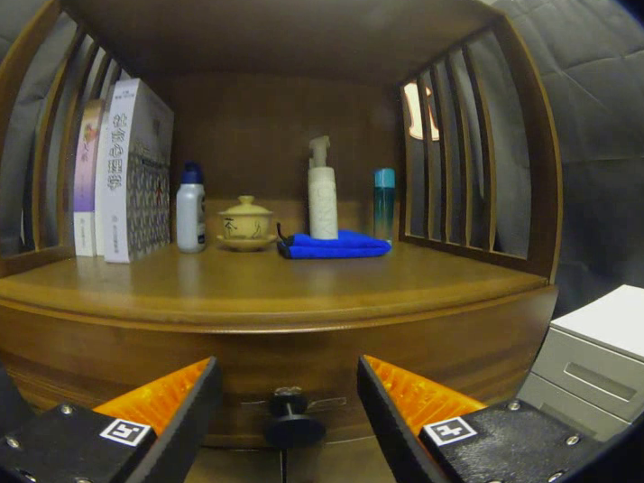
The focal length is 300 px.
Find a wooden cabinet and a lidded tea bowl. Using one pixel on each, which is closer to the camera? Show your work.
Wooden cabinet: at (262, 352), depth ≈ 16.7 cm
Lidded tea bowl: at (246, 224), depth ≈ 39.7 cm
Compare the depths: 16.7 < 39.7
Closer to the camera: wooden cabinet
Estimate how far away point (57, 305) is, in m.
0.159
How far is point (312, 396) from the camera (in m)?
0.172
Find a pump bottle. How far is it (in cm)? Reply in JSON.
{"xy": [322, 194], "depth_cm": 44.5}
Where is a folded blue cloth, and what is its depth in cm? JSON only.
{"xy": [335, 245], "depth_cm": 37.3}
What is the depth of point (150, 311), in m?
0.169
